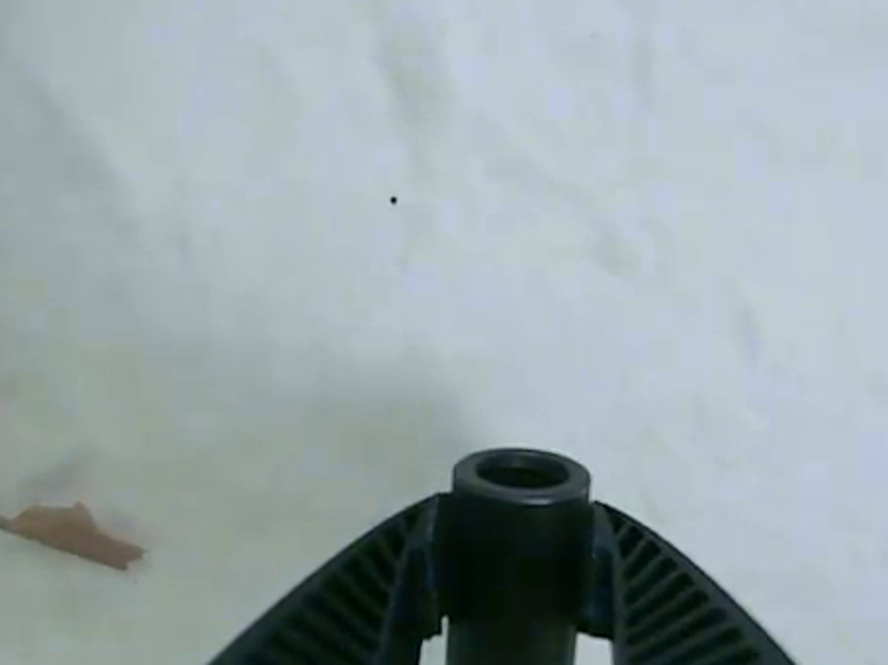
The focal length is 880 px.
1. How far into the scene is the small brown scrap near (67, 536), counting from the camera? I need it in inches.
about 6.2 in
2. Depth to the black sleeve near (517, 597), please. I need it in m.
about 0.121 m
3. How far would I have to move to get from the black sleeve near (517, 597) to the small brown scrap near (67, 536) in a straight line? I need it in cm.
about 8.9 cm
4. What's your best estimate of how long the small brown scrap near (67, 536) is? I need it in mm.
about 22 mm
